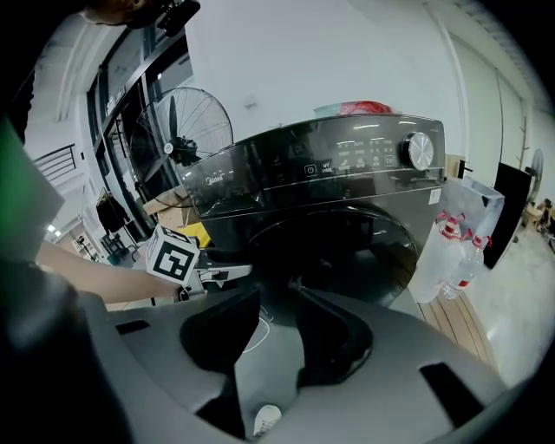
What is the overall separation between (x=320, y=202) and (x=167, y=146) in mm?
882

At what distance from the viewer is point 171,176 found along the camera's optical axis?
4.177 ft

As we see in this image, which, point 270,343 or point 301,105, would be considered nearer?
point 270,343

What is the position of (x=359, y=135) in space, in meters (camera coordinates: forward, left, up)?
(0.154, -0.120, 0.130)

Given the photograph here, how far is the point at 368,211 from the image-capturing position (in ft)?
0.673

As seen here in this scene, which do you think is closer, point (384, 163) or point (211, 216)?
point (384, 163)

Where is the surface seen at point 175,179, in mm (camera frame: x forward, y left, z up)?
(1305, 1241, 529)

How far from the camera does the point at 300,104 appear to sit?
2.186ft

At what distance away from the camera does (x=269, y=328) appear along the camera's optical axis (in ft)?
2.018

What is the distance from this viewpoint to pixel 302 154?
18.5cm

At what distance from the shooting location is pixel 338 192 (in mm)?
203

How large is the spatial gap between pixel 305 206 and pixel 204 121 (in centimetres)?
84.2

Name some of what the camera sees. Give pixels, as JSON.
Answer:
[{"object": "door", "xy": [347, 252]}]

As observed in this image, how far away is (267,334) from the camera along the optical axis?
58.9cm

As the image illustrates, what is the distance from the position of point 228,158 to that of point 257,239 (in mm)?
177

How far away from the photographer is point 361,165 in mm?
174

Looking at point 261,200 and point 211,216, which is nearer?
point 261,200

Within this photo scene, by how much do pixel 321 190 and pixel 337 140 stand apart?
81 millimetres
